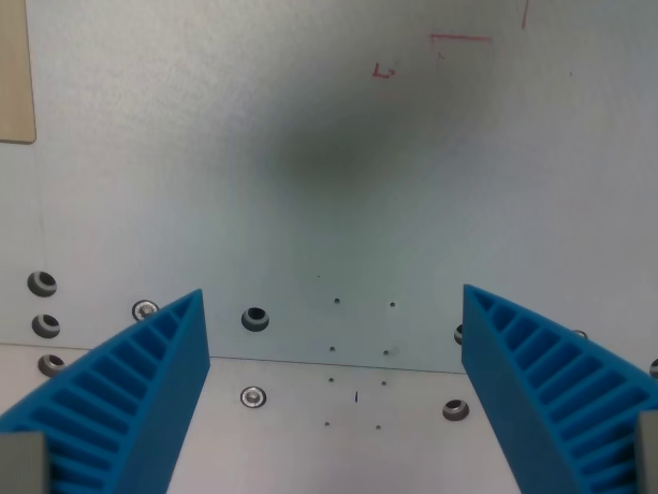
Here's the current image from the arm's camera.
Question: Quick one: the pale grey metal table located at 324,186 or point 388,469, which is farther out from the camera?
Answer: point 388,469

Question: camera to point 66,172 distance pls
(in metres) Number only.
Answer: 0.387

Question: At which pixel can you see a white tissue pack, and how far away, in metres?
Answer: Not visible.

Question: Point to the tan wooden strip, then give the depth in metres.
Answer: 8,68, 0.363 m

